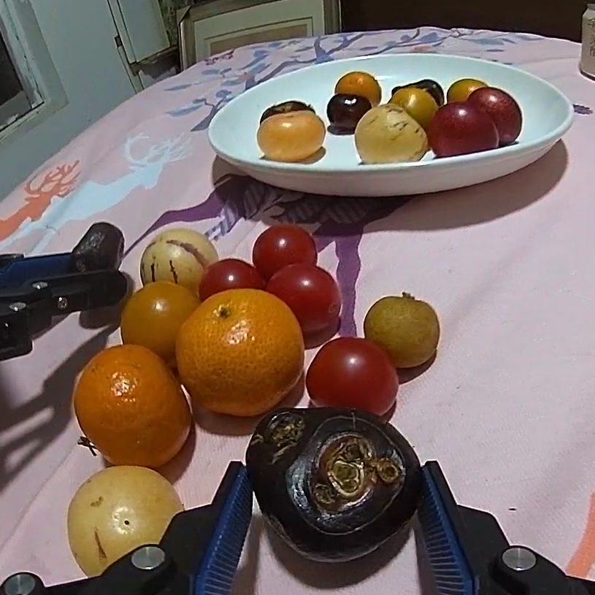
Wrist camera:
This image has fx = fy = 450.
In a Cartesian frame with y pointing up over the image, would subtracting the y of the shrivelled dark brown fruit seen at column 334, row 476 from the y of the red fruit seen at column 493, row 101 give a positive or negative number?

positive

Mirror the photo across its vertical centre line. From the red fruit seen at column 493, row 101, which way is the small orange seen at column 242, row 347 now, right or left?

right

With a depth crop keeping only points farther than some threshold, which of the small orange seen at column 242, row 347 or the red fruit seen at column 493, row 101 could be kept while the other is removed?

the red fruit

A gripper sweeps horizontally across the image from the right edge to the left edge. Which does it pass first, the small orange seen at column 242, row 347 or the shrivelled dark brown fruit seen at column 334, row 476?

the shrivelled dark brown fruit

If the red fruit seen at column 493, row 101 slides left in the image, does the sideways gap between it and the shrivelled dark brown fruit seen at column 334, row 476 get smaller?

yes

